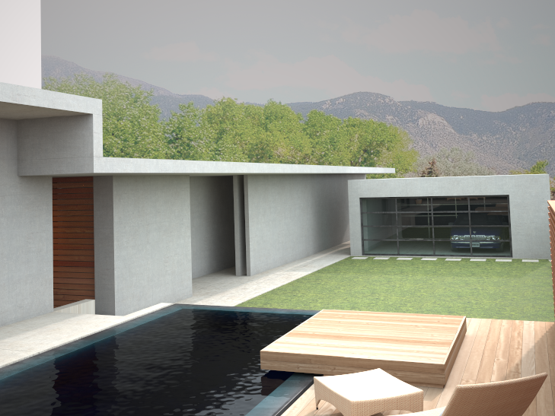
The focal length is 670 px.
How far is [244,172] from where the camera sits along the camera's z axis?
1593 cm

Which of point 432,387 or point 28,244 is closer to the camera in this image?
point 432,387

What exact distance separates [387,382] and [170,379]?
2519 mm

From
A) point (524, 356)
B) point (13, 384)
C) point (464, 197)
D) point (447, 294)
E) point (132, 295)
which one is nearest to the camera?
point (13, 384)

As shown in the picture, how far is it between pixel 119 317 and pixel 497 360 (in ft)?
19.4

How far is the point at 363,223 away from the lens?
25109 mm

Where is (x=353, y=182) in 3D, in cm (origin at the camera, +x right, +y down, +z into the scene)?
(280, -97, 2500)

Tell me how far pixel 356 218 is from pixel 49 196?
15127mm

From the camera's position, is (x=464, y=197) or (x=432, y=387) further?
(x=464, y=197)

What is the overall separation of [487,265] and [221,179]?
8.77m

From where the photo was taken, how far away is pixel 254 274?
2038 cm

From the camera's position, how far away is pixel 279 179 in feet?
73.9

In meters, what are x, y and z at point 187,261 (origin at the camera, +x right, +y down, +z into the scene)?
(-2.17, 1.28, 16.39)

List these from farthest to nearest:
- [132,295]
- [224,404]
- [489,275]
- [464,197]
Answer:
[464,197] > [489,275] > [132,295] > [224,404]

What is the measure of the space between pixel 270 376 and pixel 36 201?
18.7 ft

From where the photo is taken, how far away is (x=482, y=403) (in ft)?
15.0

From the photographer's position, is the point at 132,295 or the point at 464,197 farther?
the point at 464,197

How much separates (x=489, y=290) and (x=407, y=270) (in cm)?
429

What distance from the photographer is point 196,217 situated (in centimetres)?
2002

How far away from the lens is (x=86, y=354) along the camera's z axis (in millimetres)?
8747

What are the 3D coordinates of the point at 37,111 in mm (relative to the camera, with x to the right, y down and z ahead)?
(-3532, -1414, 9669)

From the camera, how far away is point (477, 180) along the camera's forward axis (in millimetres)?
23514

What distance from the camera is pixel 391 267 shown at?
21647mm
